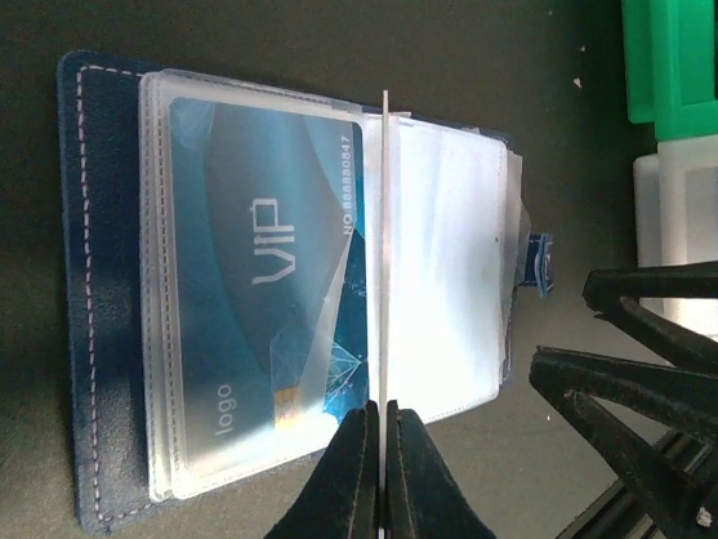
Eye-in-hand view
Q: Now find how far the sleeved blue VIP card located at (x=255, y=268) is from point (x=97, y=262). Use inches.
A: around 1.3in
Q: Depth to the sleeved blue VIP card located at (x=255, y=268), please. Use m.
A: around 0.121m
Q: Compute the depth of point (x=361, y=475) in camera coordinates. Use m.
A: around 0.066m
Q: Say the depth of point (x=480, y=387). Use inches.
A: around 7.7in
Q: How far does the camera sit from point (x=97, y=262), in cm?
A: around 10.7cm
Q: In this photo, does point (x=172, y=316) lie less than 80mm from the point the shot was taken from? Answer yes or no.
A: no
